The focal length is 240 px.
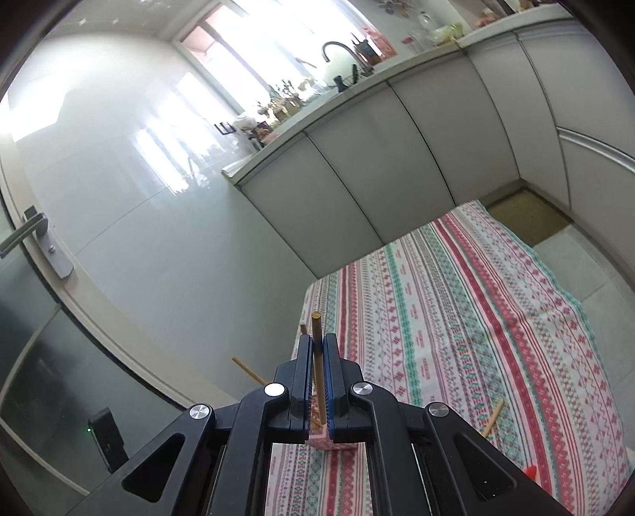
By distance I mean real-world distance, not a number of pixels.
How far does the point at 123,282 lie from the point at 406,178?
3.527 feet

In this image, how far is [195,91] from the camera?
103.1 centimetres

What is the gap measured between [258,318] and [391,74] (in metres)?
1.063

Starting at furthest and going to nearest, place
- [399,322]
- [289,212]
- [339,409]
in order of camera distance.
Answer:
[289,212]
[399,322]
[339,409]

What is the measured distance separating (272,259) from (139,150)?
2.417 ft

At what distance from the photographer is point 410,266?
57.5 centimetres

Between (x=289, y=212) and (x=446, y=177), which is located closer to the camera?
(x=446, y=177)

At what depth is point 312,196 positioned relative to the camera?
3.445 feet

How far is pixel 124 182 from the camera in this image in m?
0.532

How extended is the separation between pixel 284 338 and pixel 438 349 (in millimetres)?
650

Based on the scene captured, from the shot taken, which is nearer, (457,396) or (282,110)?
(457,396)

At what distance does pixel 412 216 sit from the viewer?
104.6 cm

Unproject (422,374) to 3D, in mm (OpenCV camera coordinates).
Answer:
(170, 158, 356)

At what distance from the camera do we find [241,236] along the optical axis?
3.089 ft

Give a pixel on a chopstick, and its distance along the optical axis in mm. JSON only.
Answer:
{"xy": [318, 349], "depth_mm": 118}

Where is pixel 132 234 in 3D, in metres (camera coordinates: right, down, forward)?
(-0.520, -0.125, 0.529)

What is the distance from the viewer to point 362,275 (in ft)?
2.209

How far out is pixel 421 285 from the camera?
508 millimetres
